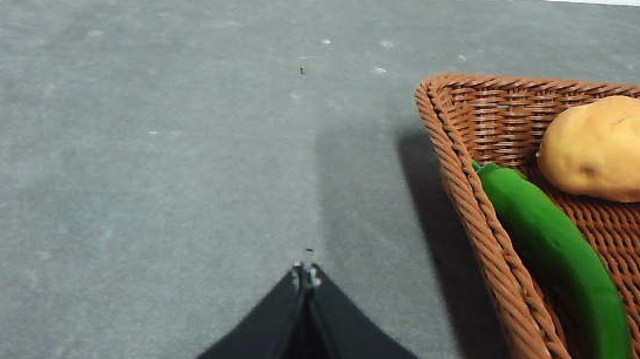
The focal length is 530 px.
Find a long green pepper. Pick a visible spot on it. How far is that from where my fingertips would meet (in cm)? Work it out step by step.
Where the fingertips would meet: pixel (310, 302), depth ≈ 12.3 cm
Long green pepper: pixel (561, 257), depth ≈ 25.7 cm
Ahead = object depth − fingertip depth = 25.7 − 12.3 = 13.4 cm
Right of the fingertips ≈ 12.2 cm
Down from the fingertips ≈ 1.0 cm
Distance = √(ahead² + right² + down²) = √(13.4² + 12.2² + 1.0²) = 18.1 cm
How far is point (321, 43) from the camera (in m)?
0.564
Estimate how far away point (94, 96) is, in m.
0.430
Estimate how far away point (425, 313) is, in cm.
26.9
